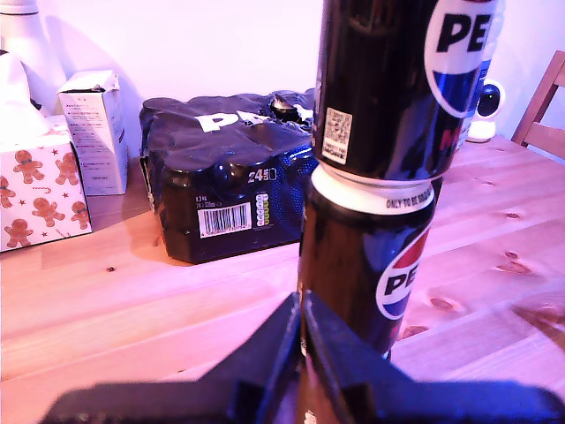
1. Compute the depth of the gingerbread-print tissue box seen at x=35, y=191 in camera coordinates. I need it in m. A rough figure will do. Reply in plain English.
The gingerbread-print tissue box seen at x=35, y=191 is at a depth of 0.45 meters.
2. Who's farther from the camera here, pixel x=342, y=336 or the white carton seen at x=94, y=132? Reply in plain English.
When pixel x=342, y=336 and the white carton seen at x=94, y=132 are compared by camera distance, the farther is the white carton seen at x=94, y=132.
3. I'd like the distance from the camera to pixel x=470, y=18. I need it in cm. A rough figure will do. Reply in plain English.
From the lens, pixel x=470, y=18 is about 13 centimeters away.
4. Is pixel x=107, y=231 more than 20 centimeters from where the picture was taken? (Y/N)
Y
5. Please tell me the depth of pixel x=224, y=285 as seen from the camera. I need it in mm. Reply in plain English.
The z-distance from the camera to pixel x=224, y=285 is 440 millimeters.
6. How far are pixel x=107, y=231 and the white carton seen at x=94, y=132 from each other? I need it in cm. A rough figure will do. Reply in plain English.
The direct distance between pixel x=107, y=231 and the white carton seen at x=94, y=132 works out to 13 centimeters.
